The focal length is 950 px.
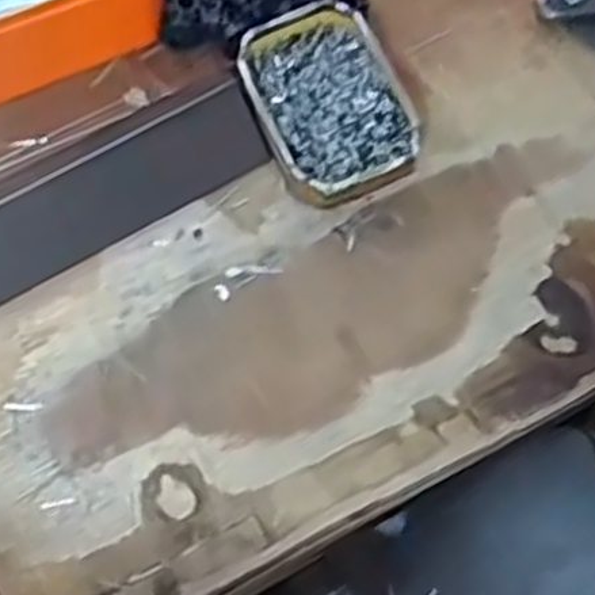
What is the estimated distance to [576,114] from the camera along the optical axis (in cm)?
41.9

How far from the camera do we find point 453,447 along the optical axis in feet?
1.233

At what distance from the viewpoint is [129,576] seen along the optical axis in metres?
0.361

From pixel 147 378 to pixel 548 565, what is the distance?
0.624ft

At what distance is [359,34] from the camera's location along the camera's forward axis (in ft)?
1.371

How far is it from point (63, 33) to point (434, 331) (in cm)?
20.6

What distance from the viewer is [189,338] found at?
15.58 inches

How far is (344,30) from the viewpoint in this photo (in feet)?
1.391

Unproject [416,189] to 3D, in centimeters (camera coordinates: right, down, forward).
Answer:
(5.2, -4.7, 41.3)

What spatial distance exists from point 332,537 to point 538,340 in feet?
0.376

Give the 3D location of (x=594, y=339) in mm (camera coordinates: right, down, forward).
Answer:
(121, 17, 386)

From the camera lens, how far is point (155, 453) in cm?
37.8

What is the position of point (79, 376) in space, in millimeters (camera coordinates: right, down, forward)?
(-89, 32, 390)

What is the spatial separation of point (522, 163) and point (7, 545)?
10.43 inches

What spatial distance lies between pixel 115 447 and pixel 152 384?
0.095ft

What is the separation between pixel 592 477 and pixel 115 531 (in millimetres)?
227

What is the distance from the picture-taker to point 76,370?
0.390 m

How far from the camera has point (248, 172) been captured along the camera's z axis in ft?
1.364
